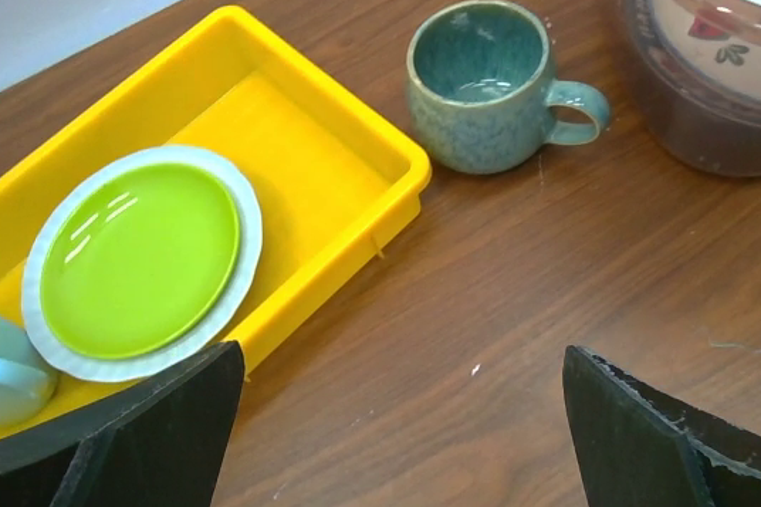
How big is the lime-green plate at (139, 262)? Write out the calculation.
Actual span ≈ 14.8 cm
Edge pixels: (61, 341), (220, 182)
Apparent span = √((220 - 61)² + (341 - 182)²) = 225 px
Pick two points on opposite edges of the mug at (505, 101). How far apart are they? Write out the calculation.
Actual span ≈ 11.3 cm
Edge pixels: (472, 0), (525, 159)
Apparent span = √((525 - 472)² + (159 - 0)²) = 168 px
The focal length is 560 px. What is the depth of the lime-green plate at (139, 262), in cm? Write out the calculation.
Depth = focal length · actual span / apparent span = 560 · 14.8 / 225 = 36.8 cm
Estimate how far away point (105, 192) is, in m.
0.410
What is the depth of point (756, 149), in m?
0.347
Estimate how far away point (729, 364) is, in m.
0.339
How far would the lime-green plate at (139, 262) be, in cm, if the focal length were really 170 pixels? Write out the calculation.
Depth = focal length · actual span / apparent span = 170 · 14.8 / 225 = 11.2 cm
